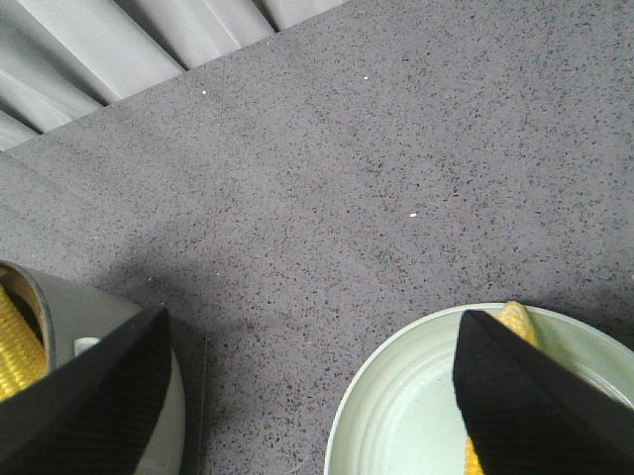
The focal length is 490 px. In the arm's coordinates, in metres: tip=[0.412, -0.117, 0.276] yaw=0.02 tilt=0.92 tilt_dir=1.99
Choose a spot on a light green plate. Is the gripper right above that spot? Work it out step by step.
Light green plate: at (397, 425)
Spot straight below the gripper: (476, 417)
Error right in the picture: about -0.046 m
Error up in the picture: about -0.003 m
Picture right, in the arm's axes = (cos(yaw), sin(yaw)) = (cos(0.02), sin(0.02)) = (1.000, 0.020)
Picture up, in the arm's axes = (-sin(yaw), cos(yaw)) = (-0.020, 1.000)
Move = error right * picture right + error up * picture up = -0.046 * (1.000, 0.020) + (-0.003) * (-0.020, 1.000) = (-0.046, -0.004) m
Target = tip + move = (0.412, -0.117) + (-0.046, -0.004) = (0.366, -0.121) m
Length of the move = sqrt((-0.046)^2 + (-0.004)^2) = 0.046 m
Lined up (within 0.02 m)? 0.046 >= 0.02, so no
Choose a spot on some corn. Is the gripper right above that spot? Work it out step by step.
Corn: at (513, 316)
Spot straight below the gripper: (476, 417)
Error right in the picture: about 0.033 m
Error up in the picture: about 0.047 m
Picture right, in the arm's axes = (cos(yaw), sin(yaw)) = (cos(0.02), sin(0.02)) = (1.000, 0.020)
Picture up, in the arm's axes = (-sin(yaw), cos(yaw)) = (-0.020, 1.000)
Move = error right * picture right + error up * picture up = 0.033 * (1.000, 0.020) + 0.047 * (-0.020, 1.000) = (0.032, 0.048) m
Target = tip + move = (0.412, -0.117) + (0.032, 0.048) = (0.444, -0.069) m
Length of the move = sqrt(0.032^2 + 0.048^2) = 0.058 m
Lined up (within 0.02 m)? 0.058 >= 0.02, so no
